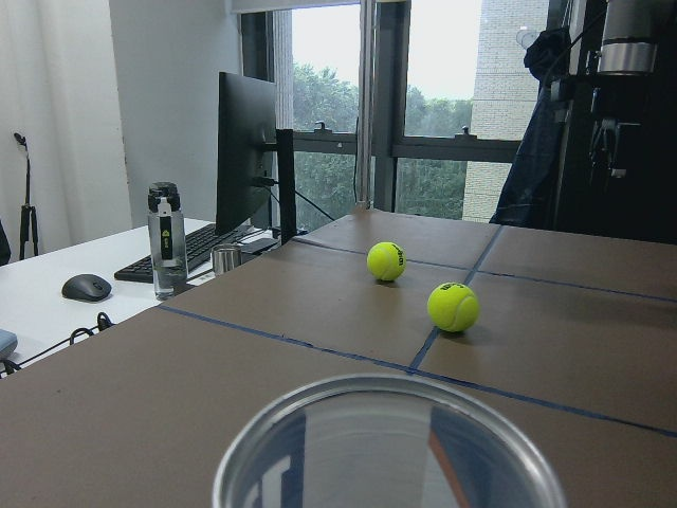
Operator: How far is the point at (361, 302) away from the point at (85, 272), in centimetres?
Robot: 76.2 cm.
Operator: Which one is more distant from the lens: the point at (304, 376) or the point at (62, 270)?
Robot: The point at (62, 270).
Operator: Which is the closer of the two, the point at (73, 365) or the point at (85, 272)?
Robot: The point at (73, 365).
